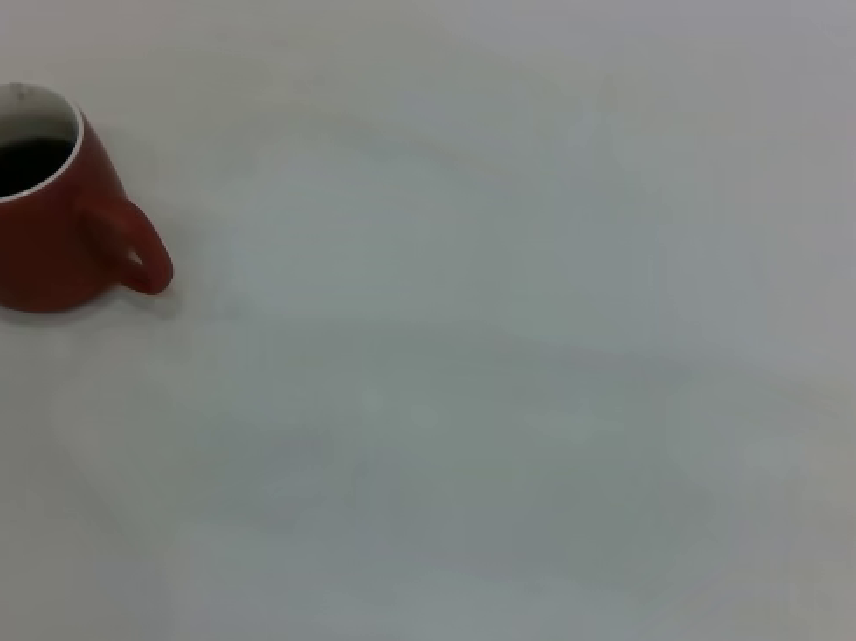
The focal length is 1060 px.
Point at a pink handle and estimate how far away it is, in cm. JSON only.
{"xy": [149, 275], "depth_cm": 55.4}
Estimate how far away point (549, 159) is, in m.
0.635
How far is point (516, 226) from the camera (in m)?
0.610
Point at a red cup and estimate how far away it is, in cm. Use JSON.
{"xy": [41, 248], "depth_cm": 53.5}
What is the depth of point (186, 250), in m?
0.601
